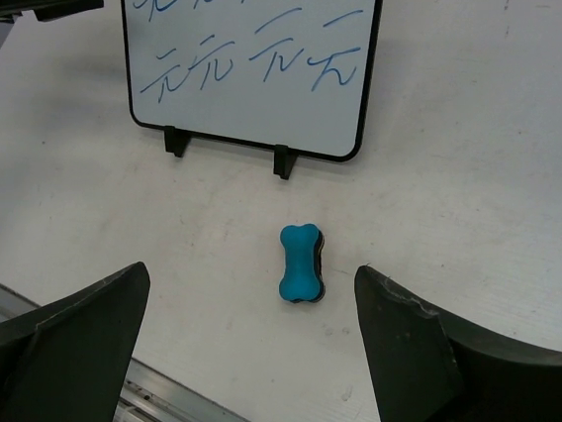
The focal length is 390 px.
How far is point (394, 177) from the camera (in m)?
0.37
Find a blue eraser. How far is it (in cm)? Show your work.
Location: (303, 241)
Opposite edges: (301, 226), (301, 300)
Span in the image = 300 − 226 = 74 px
Actual span ≈ 6.9 cm
Distance = focal length × actual span / span in the image = 390 × 6.9 / 74 = 36.4 cm
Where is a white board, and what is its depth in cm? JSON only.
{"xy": [257, 64], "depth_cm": 37.9}
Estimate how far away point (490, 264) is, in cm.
31.9
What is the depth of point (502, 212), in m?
0.33
